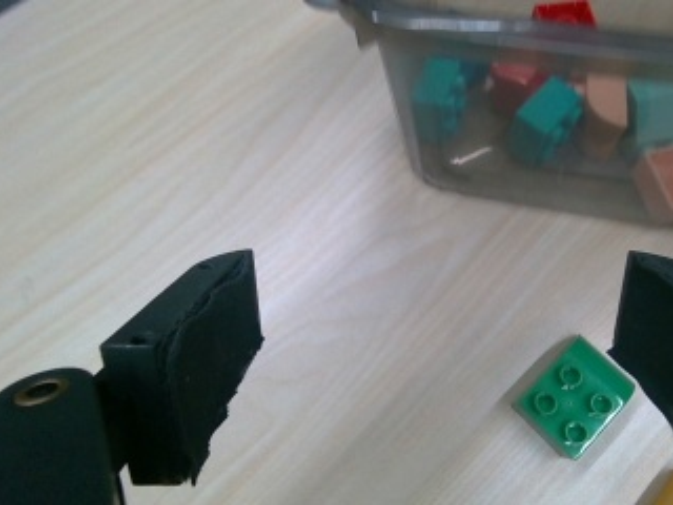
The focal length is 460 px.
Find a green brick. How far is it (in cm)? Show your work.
Pixel: (577, 398)
Endpoints: (543, 371), (606, 425)
Apparent span = √((606 − 543)² + (425 − 371)²) = 83 px
Physical span ≈ 3.3 cm
Depth = focal length × physical span / apparent span = 460 × 3.3 / 83 = 18.3 cm
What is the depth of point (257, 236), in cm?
25.5
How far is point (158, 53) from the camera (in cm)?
31.2
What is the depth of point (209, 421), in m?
0.075
